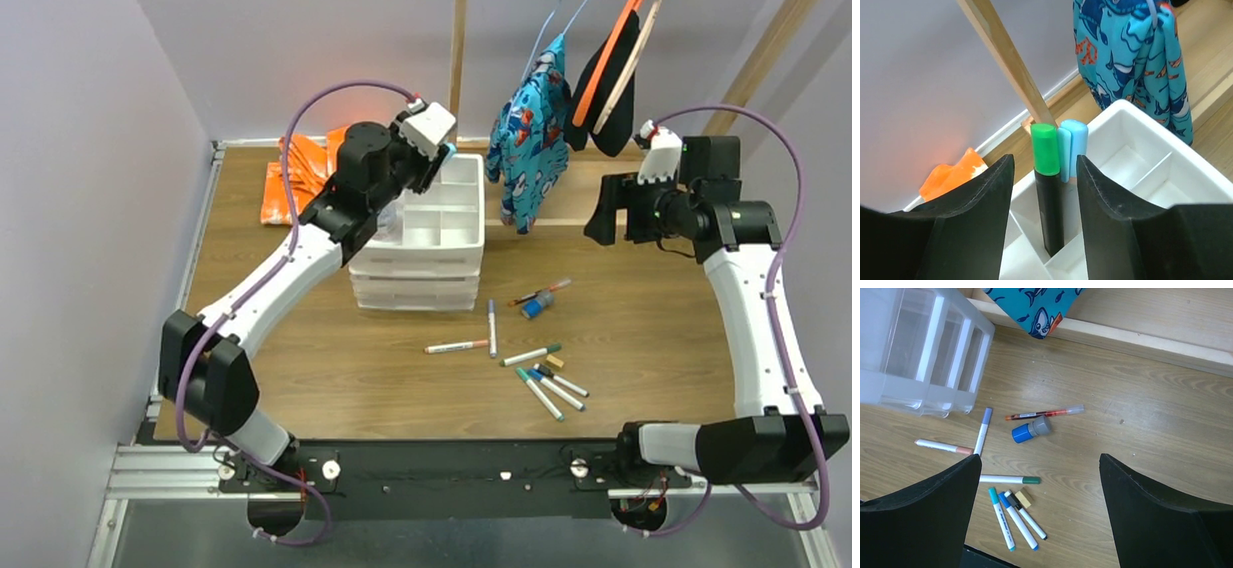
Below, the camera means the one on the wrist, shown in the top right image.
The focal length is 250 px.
Looking at the image, how far left or right of the fingertips is the light blue highlighter located at x=1074, y=142 in cm? A rough figure will do.
Answer: Right 2 cm.
Are my finger tips less than 1.6 cm off from the green-capped black highlighter located at x=1049, y=190?
Answer: No.
how far ahead along the gripper direction is the light blue highlighter located at x=1074, y=142
(Unit: cm) A rough figure will do.
Answer: 3 cm.
